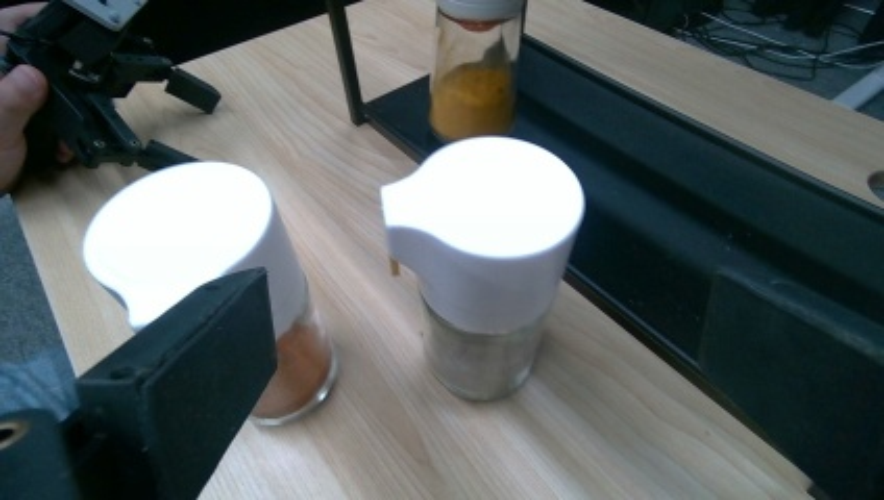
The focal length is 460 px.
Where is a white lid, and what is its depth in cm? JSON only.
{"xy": [176, 234], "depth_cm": 14.6}
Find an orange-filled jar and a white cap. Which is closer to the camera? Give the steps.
Orange-filled jar: pixel (476, 23), depth: about 27.0 cm
White cap: pixel (482, 213), depth: about 14.9 cm
Depths: 14.9 < 27.0
Closer to the camera: white cap
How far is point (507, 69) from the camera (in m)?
0.30
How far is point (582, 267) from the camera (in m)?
0.28
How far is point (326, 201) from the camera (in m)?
0.34
